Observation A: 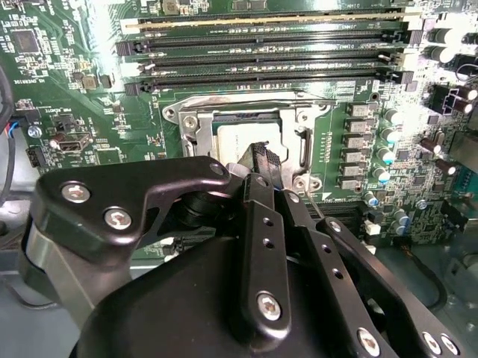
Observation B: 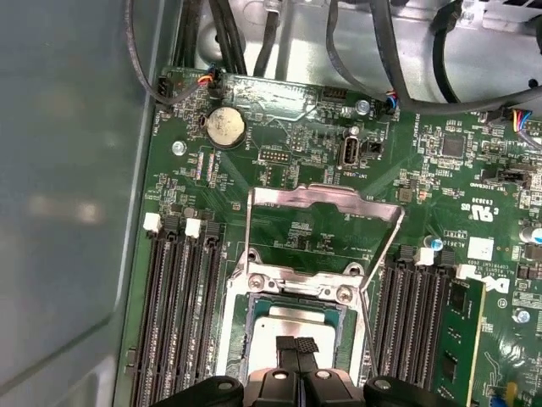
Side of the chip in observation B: right.
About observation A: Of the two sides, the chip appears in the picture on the left.
